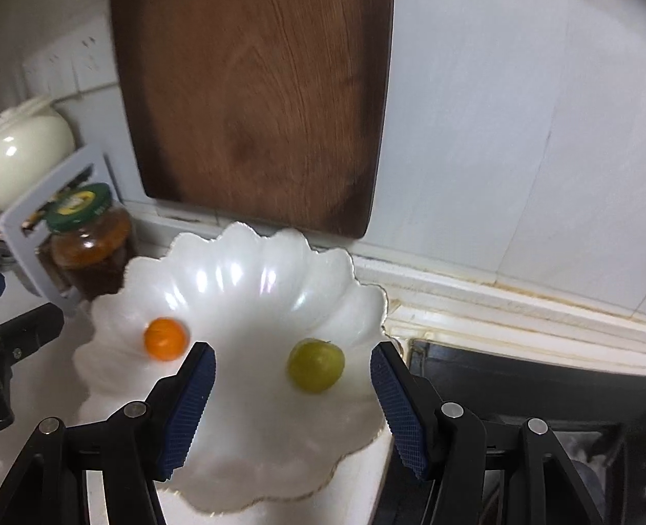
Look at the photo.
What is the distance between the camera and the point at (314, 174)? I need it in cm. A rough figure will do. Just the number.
26
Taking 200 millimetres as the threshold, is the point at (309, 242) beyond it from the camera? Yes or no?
Yes
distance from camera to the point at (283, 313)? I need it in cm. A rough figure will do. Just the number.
33
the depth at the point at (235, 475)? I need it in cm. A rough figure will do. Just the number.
20
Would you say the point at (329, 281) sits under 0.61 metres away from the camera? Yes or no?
Yes
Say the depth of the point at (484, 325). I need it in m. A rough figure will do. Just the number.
0.34
